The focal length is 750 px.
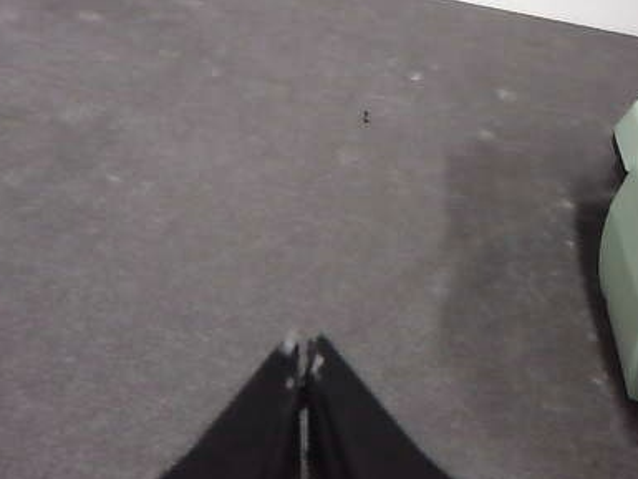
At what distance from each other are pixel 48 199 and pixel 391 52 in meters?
0.298

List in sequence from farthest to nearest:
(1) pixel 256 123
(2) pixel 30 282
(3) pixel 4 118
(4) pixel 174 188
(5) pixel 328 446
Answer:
(1) pixel 256 123
(3) pixel 4 118
(4) pixel 174 188
(2) pixel 30 282
(5) pixel 328 446

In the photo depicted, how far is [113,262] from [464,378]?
0.495 ft

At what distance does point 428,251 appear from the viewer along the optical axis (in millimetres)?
360

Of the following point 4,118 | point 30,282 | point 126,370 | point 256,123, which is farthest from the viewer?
point 256,123

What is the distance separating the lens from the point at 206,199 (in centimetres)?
36.5

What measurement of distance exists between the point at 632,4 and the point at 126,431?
0.604m

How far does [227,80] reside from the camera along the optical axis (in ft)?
1.550

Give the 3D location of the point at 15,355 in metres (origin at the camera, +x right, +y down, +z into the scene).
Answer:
(-0.108, 0.041, 0.271)

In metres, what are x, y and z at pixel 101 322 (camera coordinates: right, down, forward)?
(-0.083, 0.032, 0.290)

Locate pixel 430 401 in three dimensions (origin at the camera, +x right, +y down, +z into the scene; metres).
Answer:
(0.041, 0.060, 0.286)

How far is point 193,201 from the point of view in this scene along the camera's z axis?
362 millimetres

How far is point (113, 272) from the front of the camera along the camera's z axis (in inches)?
12.33

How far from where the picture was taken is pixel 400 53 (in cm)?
55.4

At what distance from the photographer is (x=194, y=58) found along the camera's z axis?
49.0 cm

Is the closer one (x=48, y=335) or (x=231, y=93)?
(x=48, y=335)

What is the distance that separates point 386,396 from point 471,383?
36mm

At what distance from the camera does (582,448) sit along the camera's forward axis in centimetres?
28.1

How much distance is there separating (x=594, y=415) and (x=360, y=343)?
9.1cm

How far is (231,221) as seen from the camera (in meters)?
0.354

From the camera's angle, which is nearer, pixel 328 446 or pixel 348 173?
pixel 328 446

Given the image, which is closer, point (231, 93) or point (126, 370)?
point (126, 370)

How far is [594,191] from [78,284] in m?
0.286
